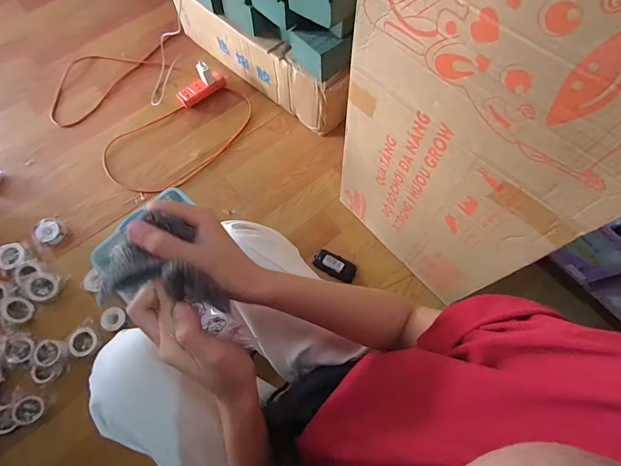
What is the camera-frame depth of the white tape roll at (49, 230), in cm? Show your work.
Edges: (32, 233), (66, 233)
Physical size across the line of sight ~ 8.4 cm
Size in pixels = 66 - 32 = 34 px
Focal length ~ 340 px
Distance = focal length * physical size / size in pixels = 340 * 8.4 / 34 = 84.0 cm
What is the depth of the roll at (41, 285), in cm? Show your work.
Edges: (22, 287), (60, 287)
Physical size across the line of sight ~ 8.9 cm
Size in pixels = 60 - 22 = 38 px
Distance = focal length * physical size / size in pixels = 340 * 8.9 / 38 = 79.6 cm
